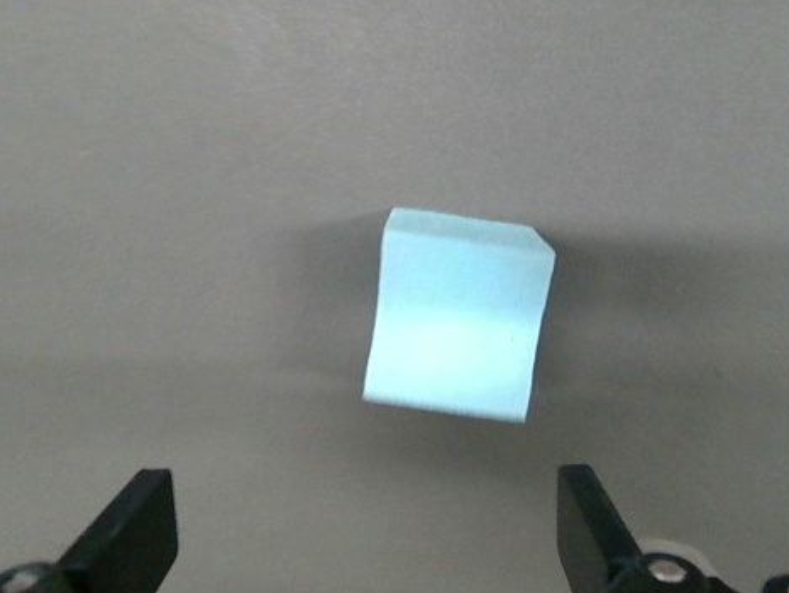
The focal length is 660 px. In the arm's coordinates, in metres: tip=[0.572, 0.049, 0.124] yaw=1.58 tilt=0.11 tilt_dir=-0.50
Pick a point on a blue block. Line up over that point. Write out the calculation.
Blue block: pixel (461, 312)
Spot straight below the gripper: (401, 353)
Error right in the image ≈ 0.024 m
Error up in the image ≈ 0.034 m
Image right, in the arm's axes = (cos(yaw), sin(yaw)) = (cos(1.58), sin(1.58)) = (-0.009, 1.000)
Image up, in the arm's axes = (-sin(yaw), cos(yaw)) = (-1.000, -0.009)
Move = error right × image right + error up × image up = 0.024 × (-0.009, 1.000) + 0.034 × (-1.000, -0.009) = (-0.034, 0.024) m
Target = tip + move = (0.572, 0.049) + (-0.034, 0.024) = (0.538, 0.073) m
Distance to move = √((-0.034)² + 0.024²) = 0.042 m
Already lined up (within 0.02 m)? 0.042 ≥ 0.02, so no
